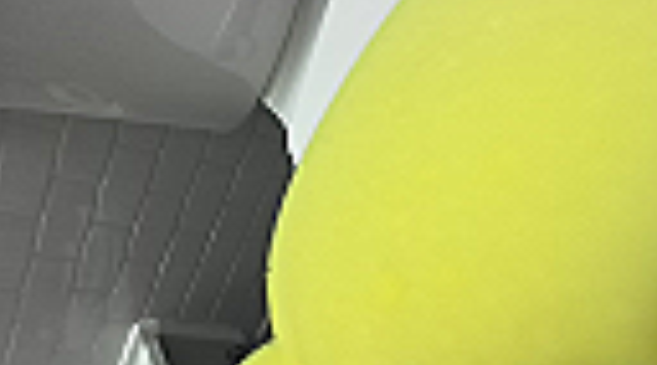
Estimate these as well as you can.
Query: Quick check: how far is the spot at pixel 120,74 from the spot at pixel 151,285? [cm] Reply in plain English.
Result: The distance separating the spot at pixel 120,74 and the spot at pixel 151,285 is roughly 53.5 centimetres.
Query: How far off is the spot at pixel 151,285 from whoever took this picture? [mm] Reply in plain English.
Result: The camera sees the spot at pixel 151,285 at a depth of 931 millimetres.
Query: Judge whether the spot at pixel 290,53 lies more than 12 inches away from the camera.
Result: Yes.
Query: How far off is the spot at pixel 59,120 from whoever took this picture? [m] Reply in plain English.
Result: The camera sees the spot at pixel 59,120 at a depth of 0.694 metres.
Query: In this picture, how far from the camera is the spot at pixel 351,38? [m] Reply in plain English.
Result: The range from the camera to the spot at pixel 351,38 is 0.536 metres.
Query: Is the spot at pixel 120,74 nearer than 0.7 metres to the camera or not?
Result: Yes.
